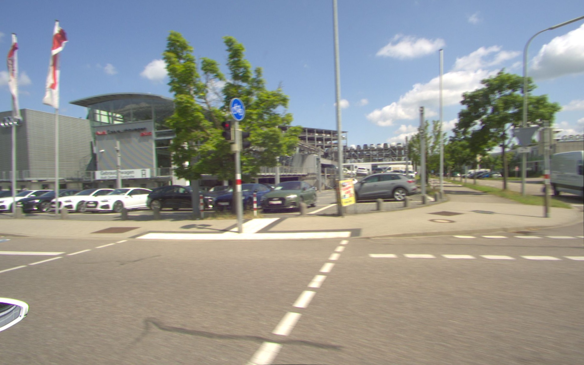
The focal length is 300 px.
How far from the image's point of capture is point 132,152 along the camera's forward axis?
35.8 metres

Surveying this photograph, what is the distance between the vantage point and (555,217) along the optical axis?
10867mm

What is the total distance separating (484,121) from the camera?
22499mm

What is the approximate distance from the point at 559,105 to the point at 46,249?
82.6ft

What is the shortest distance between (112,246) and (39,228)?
5.64 metres

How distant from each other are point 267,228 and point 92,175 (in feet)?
118

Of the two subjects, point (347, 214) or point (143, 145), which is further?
point (143, 145)

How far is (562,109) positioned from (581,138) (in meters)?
65.9

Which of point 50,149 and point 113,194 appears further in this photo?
point 50,149

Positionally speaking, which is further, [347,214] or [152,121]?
[152,121]

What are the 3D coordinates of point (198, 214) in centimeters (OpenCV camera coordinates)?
(-430, 117, 1374)

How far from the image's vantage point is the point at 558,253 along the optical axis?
5.83 metres

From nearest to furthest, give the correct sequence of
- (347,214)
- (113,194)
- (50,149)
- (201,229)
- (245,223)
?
(201,229), (245,223), (347,214), (113,194), (50,149)

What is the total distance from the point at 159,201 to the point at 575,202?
22.6 metres

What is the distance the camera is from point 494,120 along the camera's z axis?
2209 centimetres

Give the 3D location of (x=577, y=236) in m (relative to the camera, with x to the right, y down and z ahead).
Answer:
(6.99, 1.15, 7.33)

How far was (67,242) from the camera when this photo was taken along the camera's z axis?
26.4 feet

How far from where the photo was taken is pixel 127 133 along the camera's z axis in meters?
35.9

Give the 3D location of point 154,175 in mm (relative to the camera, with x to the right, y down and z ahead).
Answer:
(-16155, -1405, 34954)

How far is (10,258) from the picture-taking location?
21.2 feet

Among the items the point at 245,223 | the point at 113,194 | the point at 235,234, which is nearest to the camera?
the point at 235,234

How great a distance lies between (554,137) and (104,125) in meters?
42.2

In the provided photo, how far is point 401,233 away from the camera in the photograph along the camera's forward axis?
7.82m
